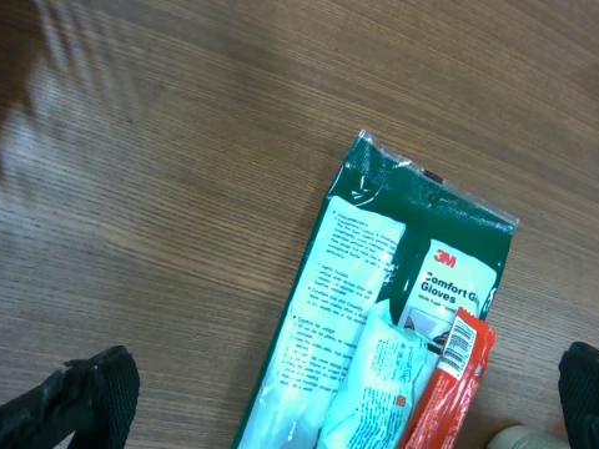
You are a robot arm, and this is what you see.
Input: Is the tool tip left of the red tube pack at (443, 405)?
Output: Yes
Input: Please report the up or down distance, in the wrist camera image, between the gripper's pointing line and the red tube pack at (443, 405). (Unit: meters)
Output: Down 0.110 m
